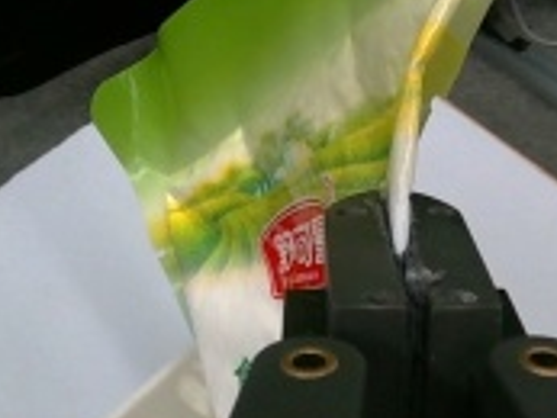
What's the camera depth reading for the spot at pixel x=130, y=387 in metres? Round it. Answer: 0.36 m
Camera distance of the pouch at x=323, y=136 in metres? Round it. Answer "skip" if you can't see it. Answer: 0.14 m
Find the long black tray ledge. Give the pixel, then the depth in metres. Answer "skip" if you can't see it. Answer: skip
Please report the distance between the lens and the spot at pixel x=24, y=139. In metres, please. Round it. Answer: 1.37 m
